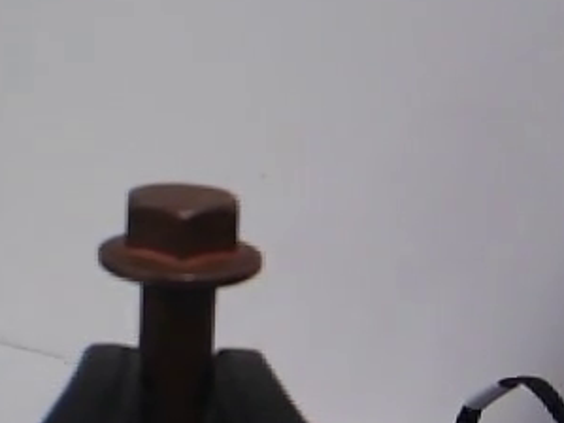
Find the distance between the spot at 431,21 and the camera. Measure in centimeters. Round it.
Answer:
~64 centimeters.
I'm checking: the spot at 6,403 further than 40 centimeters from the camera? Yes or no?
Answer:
Yes.
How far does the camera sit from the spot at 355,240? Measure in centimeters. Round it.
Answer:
~69 centimeters.
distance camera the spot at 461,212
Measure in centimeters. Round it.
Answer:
~68 centimeters.
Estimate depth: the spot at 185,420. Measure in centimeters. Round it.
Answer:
~11 centimeters.
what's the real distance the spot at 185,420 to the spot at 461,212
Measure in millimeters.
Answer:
~585 millimeters.
